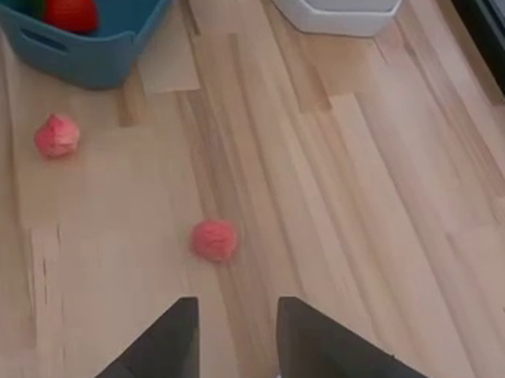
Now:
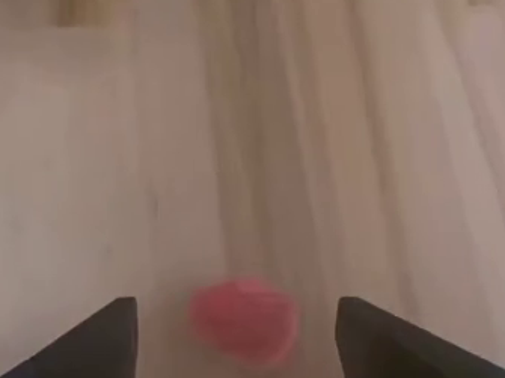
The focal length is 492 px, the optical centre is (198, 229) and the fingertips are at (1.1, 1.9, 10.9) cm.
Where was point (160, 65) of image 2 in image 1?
[167, 142]
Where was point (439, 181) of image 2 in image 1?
[295, 189]
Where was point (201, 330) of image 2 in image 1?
[195, 246]
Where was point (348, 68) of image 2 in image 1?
[250, 142]
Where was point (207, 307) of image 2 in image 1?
[197, 235]
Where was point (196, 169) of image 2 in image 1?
[187, 184]
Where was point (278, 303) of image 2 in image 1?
[227, 228]
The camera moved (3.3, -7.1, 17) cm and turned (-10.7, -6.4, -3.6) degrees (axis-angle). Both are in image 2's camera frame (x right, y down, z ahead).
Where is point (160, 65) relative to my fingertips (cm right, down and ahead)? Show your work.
Match in image 1: (167, 142)
Lens distortion: small
With the camera's turn undone = (167, 142) rotated by (10.7, 6.4, 3.6) degrees = (231, 43)
Disparity in x = 231 - 160 = 71 px
Pixels from centre = 231 - 198 = 33 px
Depth = (focal length × move right - pixels from centre × move ahead) / disparity = (492 × 3.3 - 33 × 17) / 71 = (1623.6 - 561) / 71 = 1062.6 / 71 = 15.0 cm
Right of the camera = (x - centre x) × depth / focal length = (160 - 198) × 15.0 / 492 = -1.2 cm
Down from the camera = (y - centre y) × depth / focal length = (65 - 229) × 15.0 / 492 = -5.0 cm
Offset = (right, down, depth) - fingertips = (-1.2, -5.0, 15.0) - (1.1, 1.9, 10.9) = (-2.3, -6.9, 4.1) cm
Between the fingers? no
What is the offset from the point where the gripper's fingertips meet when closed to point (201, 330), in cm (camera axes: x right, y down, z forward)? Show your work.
Match in image 1: (195, 246)
Lens distortion: small
With the camera's turn undone = (195, 246) rotated by (10.7, 6.4, 3.6) degrees = (252, 155)
Disparity in y = 155 - 330 = -175 px
Pixels from centre = 155 - 229 = -74 px
Depth = (focal length × move down - pixels from centre × move ahead) / disparity = (492 × (-7.1) - (-74) × 17) / (-175) = (-3493.2 - (-1258)) / (-175) = -2235.2 / (-175) = 12.8 cm
Right of the camera = (x - centre x) × depth / focal length = (201 - 198) × 12.8 / 492 = 0.1 cm
Down from the camera = (y - centre y) × depth / focal length = (330 - 229) × 12.8 / 492 = 2.6 cm
Offset = (right, down, depth) - fingertips = (0.1, 2.6, 12.8) - (1.1, 1.9, 10.9) = (-1.0, 0.7, 1.9) cm
Between the fingers? maybe
